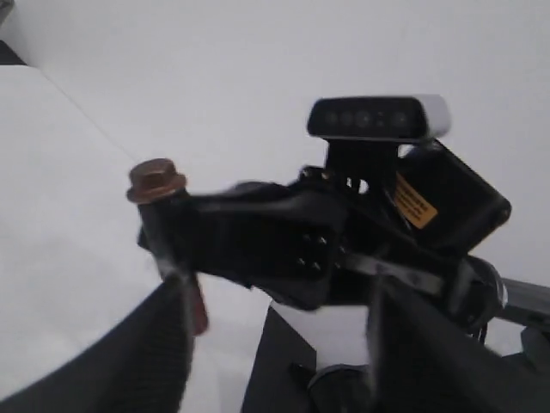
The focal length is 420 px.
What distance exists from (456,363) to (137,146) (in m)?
0.67

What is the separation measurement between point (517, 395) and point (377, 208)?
0.17 meters

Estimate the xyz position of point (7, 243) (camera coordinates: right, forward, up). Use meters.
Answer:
(-0.278, 0.445, -0.057)

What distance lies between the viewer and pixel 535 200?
54.5 centimetres

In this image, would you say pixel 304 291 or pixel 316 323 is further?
pixel 316 323

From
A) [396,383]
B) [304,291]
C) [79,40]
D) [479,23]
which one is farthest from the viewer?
[79,40]

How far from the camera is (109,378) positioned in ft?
0.23

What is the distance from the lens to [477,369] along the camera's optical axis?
72 millimetres

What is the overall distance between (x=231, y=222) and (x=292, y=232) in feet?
0.09

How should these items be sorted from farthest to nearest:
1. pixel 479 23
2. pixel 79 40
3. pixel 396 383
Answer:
pixel 79 40
pixel 479 23
pixel 396 383

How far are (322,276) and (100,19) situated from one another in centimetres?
61.4

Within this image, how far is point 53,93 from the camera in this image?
713mm

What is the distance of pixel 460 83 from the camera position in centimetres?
53.5

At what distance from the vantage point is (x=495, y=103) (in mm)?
526

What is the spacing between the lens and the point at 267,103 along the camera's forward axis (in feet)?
2.04

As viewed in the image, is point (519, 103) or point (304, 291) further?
point (519, 103)

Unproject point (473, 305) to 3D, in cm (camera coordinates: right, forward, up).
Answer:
(11.9, 25.7, -7.0)

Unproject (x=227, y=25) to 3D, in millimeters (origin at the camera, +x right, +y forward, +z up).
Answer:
(-69, 606, 231)

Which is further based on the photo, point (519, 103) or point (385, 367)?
point (519, 103)

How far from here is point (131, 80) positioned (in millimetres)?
663

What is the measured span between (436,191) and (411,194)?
0.01 metres

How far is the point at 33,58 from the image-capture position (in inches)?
27.28

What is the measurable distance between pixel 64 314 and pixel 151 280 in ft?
0.45
